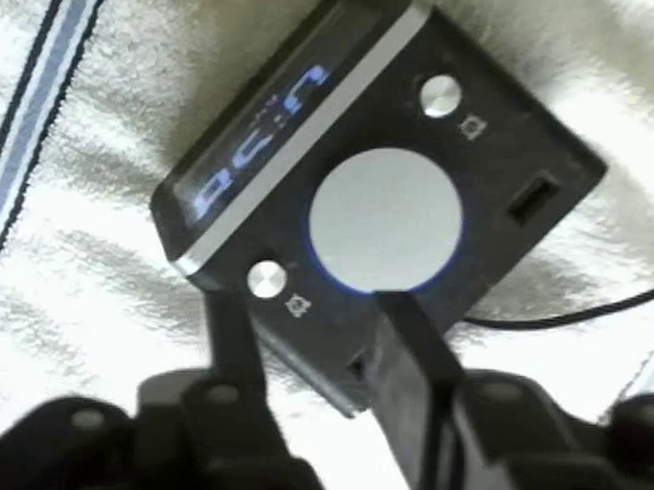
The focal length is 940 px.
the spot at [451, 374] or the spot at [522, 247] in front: the spot at [451, 374]
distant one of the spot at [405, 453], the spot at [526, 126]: the spot at [526, 126]
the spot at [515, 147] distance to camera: 256mm
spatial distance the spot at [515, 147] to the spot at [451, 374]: 125mm
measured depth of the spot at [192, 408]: 123mm
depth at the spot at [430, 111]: 249mm
